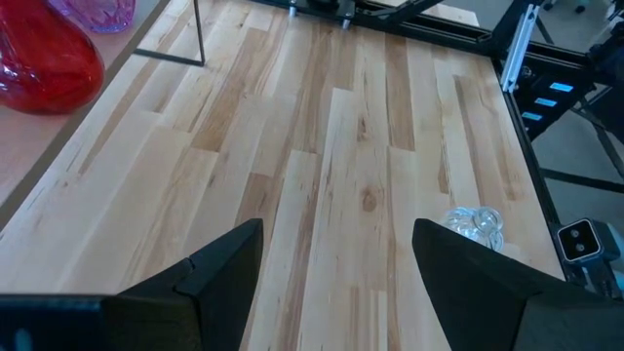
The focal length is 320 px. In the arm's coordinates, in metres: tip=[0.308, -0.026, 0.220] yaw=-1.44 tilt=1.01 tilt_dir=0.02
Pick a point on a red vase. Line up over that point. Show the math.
Red vase: at (51, 59)
Where the gripper would land: (286, 348)
Offset right in the picture ≈ -0.169 m
Offset up in the picture ≈ 0.125 m
Picture right, in the arm's axes = (cos(yaw), sin(yaw)) = (cos(-1.44), sin(-1.44)) = (0.130, -0.991)
Picture up, in the arm's axes = (-sin(yaw), cos(yaw)) = (0.991, 0.130)
Move = offset right × picture right + offset up × picture up = -0.169 × (0.130, -0.991) + 0.125 × (0.991, 0.130) = (0.102, 0.184) m
Goal = tip + move = (0.308, -0.026) + (0.102, 0.184) = (0.410, 0.158) m
Length of the move = √(0.102² + 0.184²) = 0.210 m
Already lined up (within 0.02 m)? 0.210 ≥ 0.02, so no
